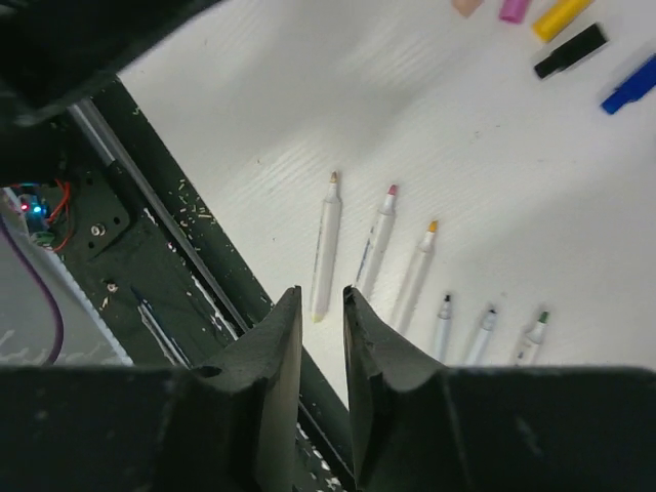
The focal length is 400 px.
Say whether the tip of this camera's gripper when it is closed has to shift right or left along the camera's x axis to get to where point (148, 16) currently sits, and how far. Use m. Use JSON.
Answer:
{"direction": "left", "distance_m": 0.047}

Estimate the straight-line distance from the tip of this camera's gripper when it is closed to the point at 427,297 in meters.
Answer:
0.150

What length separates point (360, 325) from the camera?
0.103 metres

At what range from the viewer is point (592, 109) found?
0.225m

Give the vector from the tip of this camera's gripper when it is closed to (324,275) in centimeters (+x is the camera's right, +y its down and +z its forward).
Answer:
(-0.1, 0.4, 14.8)

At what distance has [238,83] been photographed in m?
0.285

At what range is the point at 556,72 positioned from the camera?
0.225 m

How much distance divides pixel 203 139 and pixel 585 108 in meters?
0.254

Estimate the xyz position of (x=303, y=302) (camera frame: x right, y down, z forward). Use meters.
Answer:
(-0.019, 0.043, 0.311)

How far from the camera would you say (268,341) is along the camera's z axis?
0.092 m

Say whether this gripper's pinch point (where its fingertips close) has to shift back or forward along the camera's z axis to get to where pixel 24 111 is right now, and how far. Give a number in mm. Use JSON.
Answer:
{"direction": "back", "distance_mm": 51}

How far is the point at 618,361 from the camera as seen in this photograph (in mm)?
252

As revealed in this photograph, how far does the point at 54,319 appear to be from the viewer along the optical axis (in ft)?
1.298

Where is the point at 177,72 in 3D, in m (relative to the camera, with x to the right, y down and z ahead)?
(-0.112, -0.131, 0.297)

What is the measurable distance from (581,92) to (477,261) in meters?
0.115

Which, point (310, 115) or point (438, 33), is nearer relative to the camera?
point (438, 33)

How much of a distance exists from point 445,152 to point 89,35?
8.04 inches

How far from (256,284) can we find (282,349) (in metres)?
0.251

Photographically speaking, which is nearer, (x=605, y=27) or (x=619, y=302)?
(x=605, y=27)

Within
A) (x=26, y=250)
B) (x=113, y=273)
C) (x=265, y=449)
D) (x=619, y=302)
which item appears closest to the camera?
(x=265, y=449)

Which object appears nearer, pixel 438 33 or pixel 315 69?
pixel 438 33

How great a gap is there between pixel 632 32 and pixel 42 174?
1.341ft

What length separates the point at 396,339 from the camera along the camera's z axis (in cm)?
9.4

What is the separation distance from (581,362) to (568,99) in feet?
0.542

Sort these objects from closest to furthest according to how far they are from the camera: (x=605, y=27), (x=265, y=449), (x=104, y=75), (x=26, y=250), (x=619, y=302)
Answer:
(x=265, y=449), (x=104, y=75), (x=605, y=27), (x=619, y=302), (x=26, y=250)

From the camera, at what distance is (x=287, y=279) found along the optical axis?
30.9cm

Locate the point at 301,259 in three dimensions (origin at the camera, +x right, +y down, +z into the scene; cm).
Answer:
(-2.0, 0.9, 30.2)
